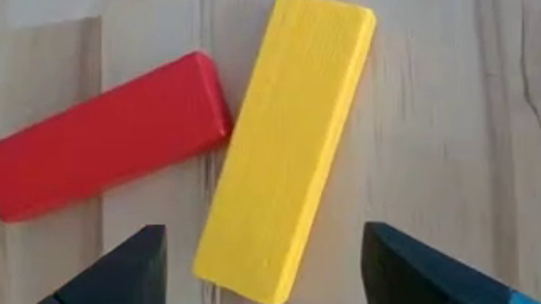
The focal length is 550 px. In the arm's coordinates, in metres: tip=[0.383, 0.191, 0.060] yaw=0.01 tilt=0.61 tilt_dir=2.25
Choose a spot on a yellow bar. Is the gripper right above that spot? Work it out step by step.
Yellow bar: pixel (284, 146)
Going straight down, the gripper lands at: (337, 232)
Gap right in the image: about -0.012 m
Gap up in the image: about 0.026 m
Image right, in the arm's axes = (cos(yaw), sin(yaw)) = (cos(0.01), sin(0.01)) = (1.000, 0.010)
Image up, in the arm's axes = (-sin(yaw), cos(yaw)) = (-0.010, 1.000)
Move = gap right * image right + gap up * image up = -0.012 * (1.000, 0.010) + 0.026 * (-0.010, 1.000) = (-0.012, 0.026) m
Target = tip + move = (0.383, 0.191) + (-0.012, 0.026) = (0.371, 0.217) m
Distance to move = sqrt((-0.012)^2 + 0.026^2) = 0.029 m
Lined up (within 0.02 m)? 0.029 >= 0.02, so no
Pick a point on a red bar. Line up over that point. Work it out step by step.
Red bar: pixel (109, 135)
Going straight down, the gripper lands at: (337, 232)
Gap right in the image: about -0.072 m
Gap up in the image: about 0.032 m
Image right, in the arm's axes = (cos(yaw), sin(yaw)) = (cos(0.01), sin(0.01)) = (1.000, 0.010)
Image up, in the arm's axes = (-sin(yaw), cos(yaw)) = (-0.010, 1.000)
Move = gap right * image right + gap up * image up = -0.072 * (1.000, 0.010) + 0.032 * (-0.010, 1.000) = (-0.072, 0.031) m
Target = tip + move = (0.383, 0.191) + (-0.072, 0.031) = (0.311, 0.222) m
Distance to move = sqrt((-0.072)^2 + 0.031^2) = 0.078 m
Lined up before the move (within 0.02 m)? 0.078 >= 0.02, so no
